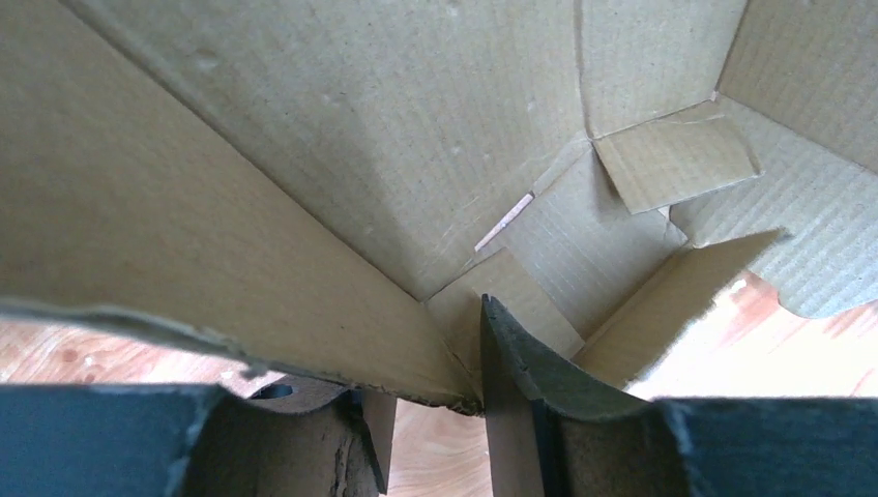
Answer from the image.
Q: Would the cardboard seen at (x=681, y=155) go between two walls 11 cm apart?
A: yes
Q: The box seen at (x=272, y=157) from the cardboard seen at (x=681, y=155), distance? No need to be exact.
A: roughly 14 cm
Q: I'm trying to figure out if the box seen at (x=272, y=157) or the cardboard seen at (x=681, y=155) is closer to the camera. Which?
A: the box
